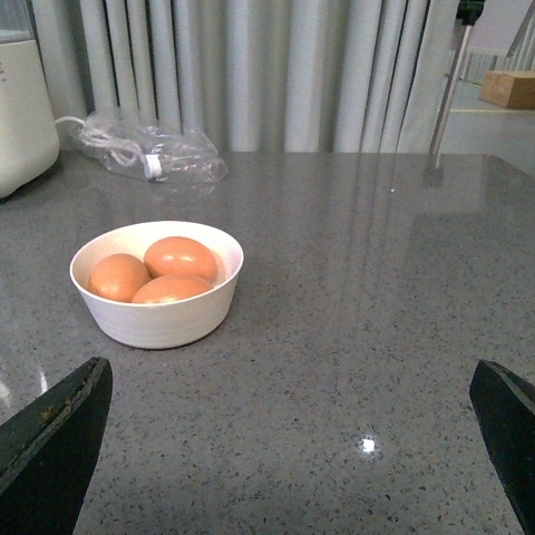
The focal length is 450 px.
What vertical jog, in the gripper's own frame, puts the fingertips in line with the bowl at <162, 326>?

Down: 9 centimetres.

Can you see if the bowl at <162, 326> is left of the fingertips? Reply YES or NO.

YES.

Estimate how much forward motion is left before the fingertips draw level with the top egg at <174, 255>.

Roughly 21 centimetres.

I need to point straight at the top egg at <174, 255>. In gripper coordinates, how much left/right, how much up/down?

Left: 6 centimetres; down: 8 centimetres.

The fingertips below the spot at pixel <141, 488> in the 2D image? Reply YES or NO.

NO.

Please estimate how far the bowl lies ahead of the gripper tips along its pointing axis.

Roughly 14 centimetres.

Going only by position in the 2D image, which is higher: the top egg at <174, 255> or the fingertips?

The top egg at <174, 255>.

